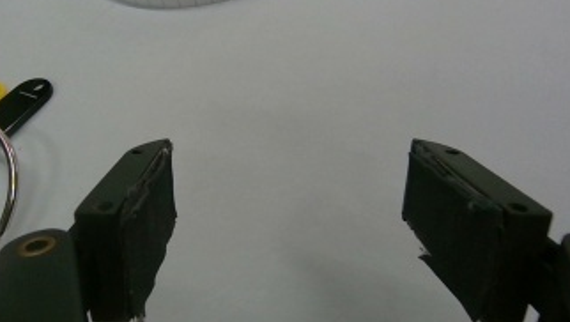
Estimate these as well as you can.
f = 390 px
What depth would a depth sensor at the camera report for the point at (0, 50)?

Estimated at 21.4cm.

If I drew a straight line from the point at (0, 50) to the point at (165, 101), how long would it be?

Looks like 11.9cm.

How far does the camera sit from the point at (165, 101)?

Looks like 18.7cm.

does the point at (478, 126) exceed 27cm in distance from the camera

No

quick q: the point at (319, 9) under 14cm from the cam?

No

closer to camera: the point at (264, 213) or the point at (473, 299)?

It looks like the point at (473, 299) is nearer.

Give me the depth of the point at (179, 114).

18.3cm from the camera.

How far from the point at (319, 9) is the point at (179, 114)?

roughly 10.5cm

